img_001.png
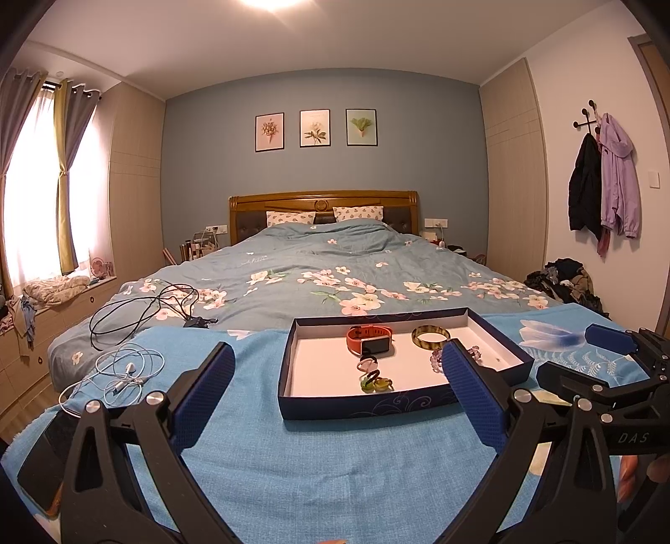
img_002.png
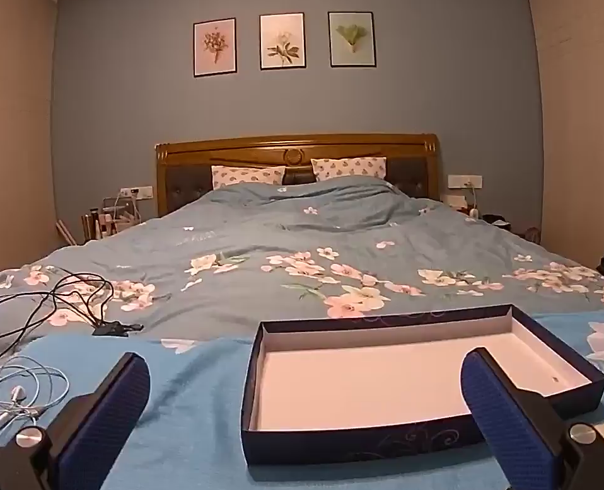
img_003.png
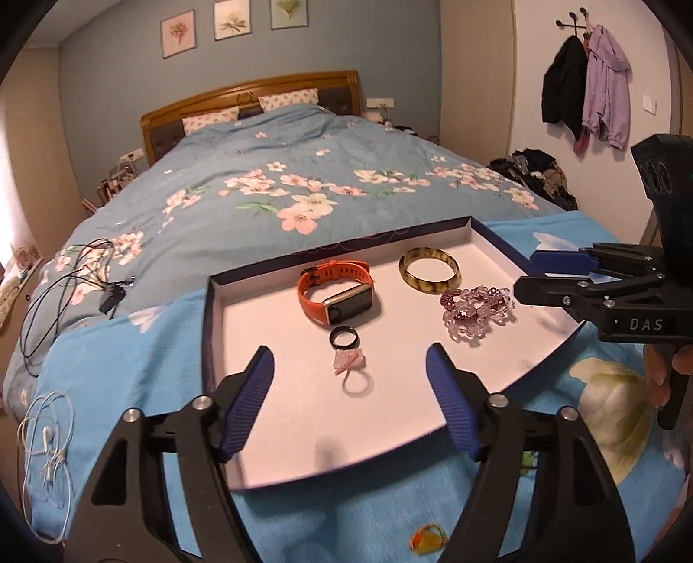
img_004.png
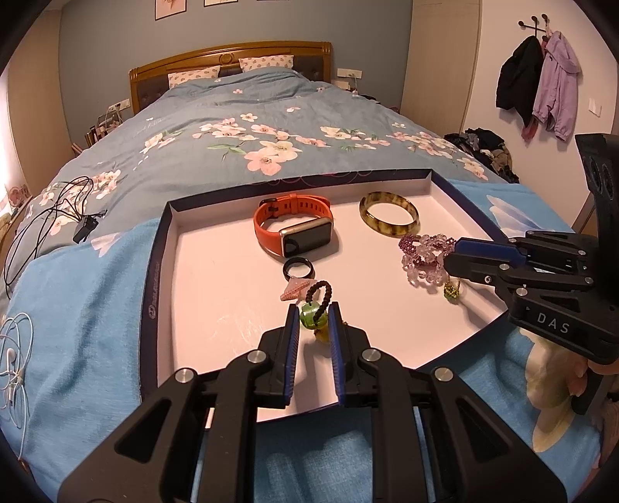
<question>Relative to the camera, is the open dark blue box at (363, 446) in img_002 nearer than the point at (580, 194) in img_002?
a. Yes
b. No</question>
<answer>a. Yes</answer>
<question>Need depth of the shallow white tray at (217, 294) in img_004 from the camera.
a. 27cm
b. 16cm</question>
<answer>b. 16cm</answer>
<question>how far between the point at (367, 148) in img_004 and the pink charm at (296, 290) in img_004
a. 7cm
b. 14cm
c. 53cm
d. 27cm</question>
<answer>c. 53cm</answer>
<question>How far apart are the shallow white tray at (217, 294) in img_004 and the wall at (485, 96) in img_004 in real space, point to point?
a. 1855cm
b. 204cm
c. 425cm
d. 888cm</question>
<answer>b. 204cm</answer>
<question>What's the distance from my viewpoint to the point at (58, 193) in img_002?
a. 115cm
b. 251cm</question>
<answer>b. 251cm</answer>
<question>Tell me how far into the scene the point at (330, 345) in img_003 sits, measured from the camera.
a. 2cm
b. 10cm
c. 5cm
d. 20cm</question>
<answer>d. 20cm</answer>
